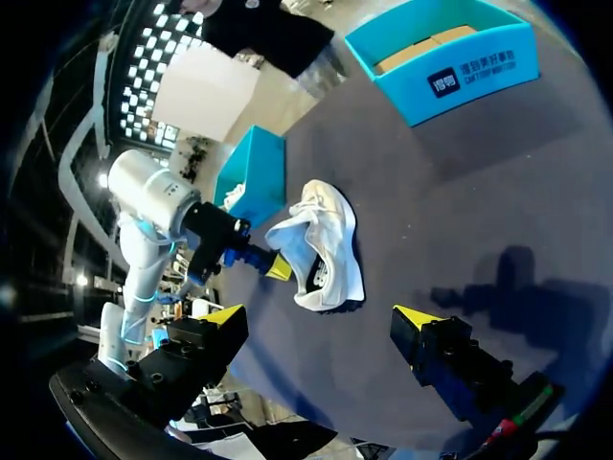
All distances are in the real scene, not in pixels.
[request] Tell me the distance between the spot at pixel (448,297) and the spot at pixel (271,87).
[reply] 4.887 m.
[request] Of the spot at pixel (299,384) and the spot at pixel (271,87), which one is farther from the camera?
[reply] The spot at pixel (271,87).
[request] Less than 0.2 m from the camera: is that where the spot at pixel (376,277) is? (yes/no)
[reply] No.
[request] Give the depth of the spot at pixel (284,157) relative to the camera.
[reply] 0.668 m.
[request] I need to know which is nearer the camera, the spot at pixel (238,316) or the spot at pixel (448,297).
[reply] The spot at pixel (238,316).
